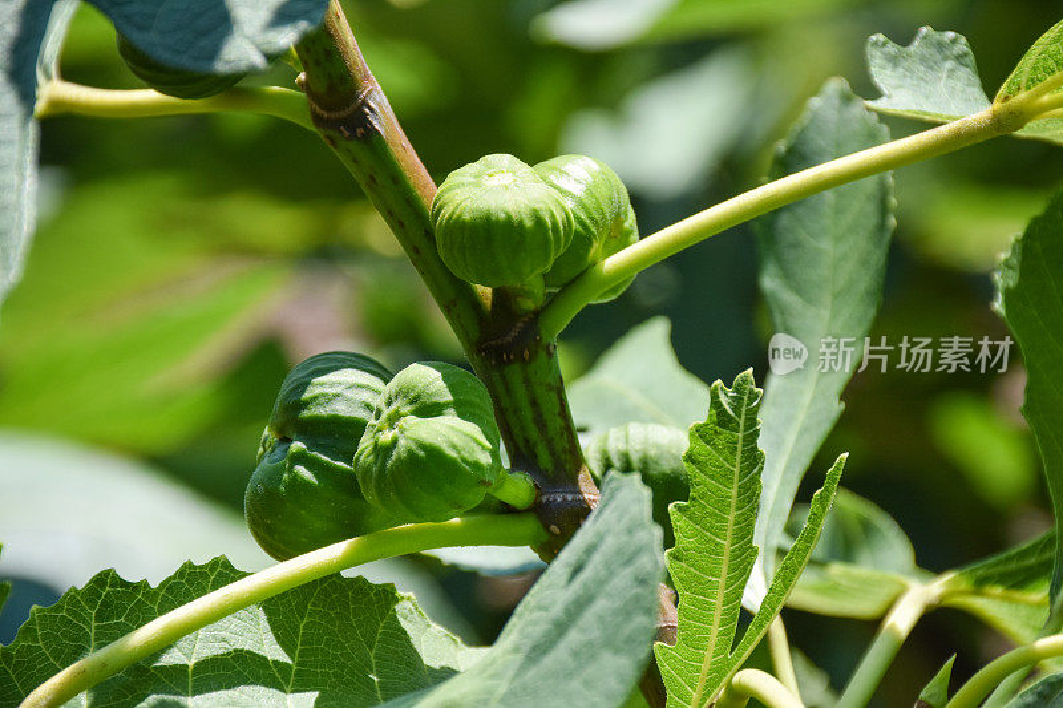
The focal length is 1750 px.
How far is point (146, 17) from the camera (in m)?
0.29
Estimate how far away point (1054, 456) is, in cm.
37.3
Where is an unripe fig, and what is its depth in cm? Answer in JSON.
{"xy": [314, 456], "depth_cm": 33.2}
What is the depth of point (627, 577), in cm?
26.9
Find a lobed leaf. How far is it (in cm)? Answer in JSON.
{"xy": [819, 295], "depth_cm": 41.5}
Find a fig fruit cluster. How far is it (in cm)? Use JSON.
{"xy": [372, 453], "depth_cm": 32.1}
